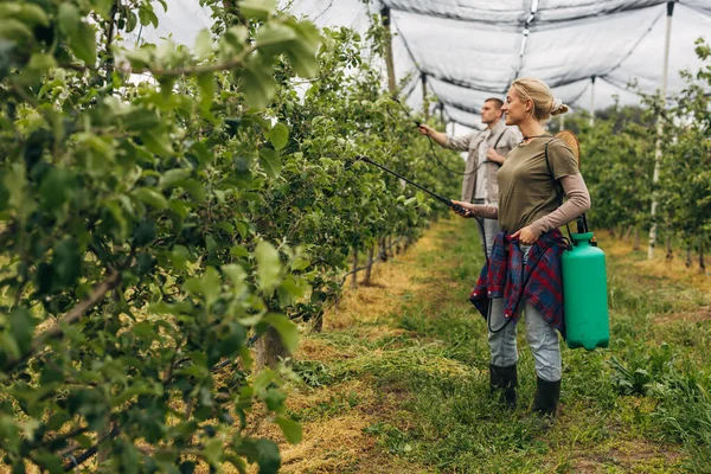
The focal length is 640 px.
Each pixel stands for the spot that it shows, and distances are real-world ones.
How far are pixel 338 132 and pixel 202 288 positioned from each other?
272 centimetres

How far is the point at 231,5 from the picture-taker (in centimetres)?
291

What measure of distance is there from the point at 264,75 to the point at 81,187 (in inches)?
14.6

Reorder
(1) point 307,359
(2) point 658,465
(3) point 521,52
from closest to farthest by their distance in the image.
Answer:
1. (2) point 658,465
2. (1) point 307,359
3. (3) point 521,52

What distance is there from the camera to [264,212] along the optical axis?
291 centimetres

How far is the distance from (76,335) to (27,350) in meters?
0.11

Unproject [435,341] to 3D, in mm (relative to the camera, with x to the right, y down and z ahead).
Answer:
(619, 811, 4949)

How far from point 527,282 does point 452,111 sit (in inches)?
737

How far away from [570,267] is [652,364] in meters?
1.34

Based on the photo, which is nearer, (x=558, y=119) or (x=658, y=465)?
(x=658, y=465)

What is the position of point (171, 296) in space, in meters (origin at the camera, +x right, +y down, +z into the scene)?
(-0.59, 0.19, 2.03)

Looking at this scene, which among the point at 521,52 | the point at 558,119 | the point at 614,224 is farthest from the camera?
the point at 558,119

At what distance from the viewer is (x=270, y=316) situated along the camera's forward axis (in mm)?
1189

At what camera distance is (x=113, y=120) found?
1.10 meters

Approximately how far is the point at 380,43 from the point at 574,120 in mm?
11298

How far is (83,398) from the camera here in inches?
47.0

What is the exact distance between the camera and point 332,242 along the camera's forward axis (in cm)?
331

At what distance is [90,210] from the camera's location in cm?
114

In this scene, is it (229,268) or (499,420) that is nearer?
(229,268)

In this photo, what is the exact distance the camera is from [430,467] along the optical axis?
2.83m

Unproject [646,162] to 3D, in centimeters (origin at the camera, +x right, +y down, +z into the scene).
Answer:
(496, -126, 1090)

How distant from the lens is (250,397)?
134 centimetres

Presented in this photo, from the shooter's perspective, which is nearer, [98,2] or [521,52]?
[98,2]
